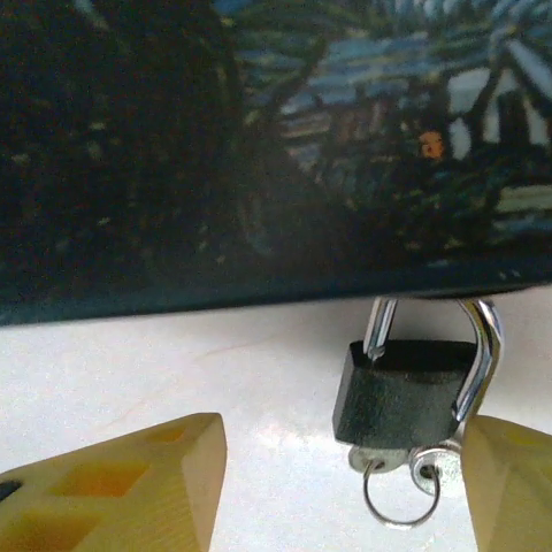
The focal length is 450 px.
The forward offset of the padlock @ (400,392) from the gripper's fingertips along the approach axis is 1.0 cm.
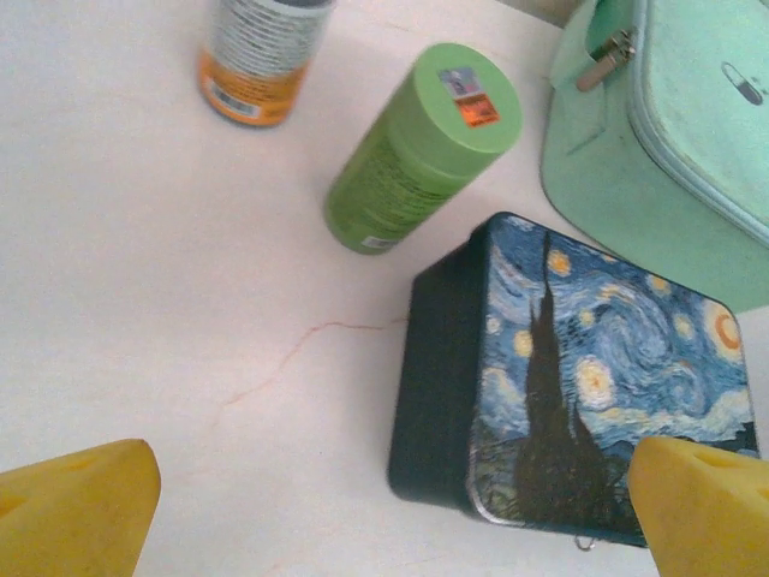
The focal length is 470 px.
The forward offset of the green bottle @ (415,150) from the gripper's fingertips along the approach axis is 11.6 cm.
